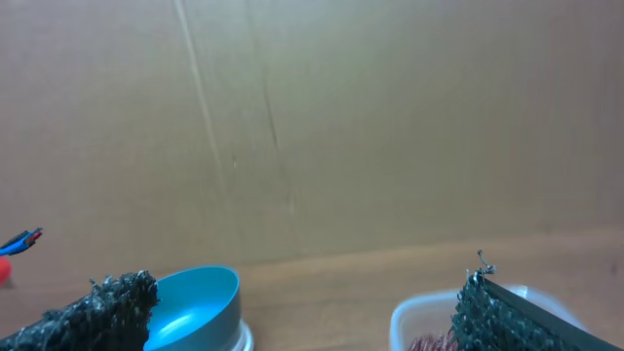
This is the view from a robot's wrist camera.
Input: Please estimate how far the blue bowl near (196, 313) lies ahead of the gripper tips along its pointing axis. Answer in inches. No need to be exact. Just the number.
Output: 10
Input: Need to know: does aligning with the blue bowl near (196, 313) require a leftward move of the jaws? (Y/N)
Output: Y.
